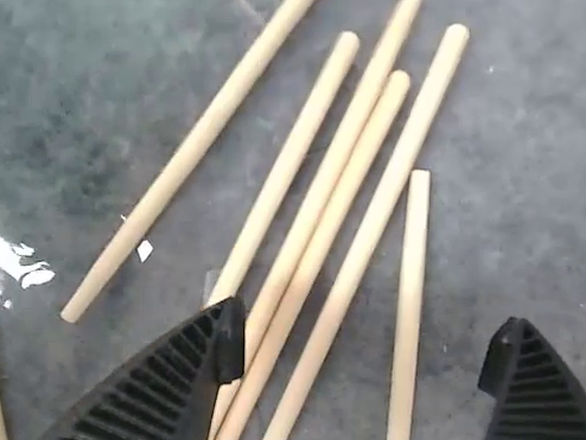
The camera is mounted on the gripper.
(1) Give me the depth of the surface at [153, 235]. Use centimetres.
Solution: 14.3
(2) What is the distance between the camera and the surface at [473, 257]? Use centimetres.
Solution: 14.0
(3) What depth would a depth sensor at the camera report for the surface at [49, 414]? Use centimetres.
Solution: 14.6
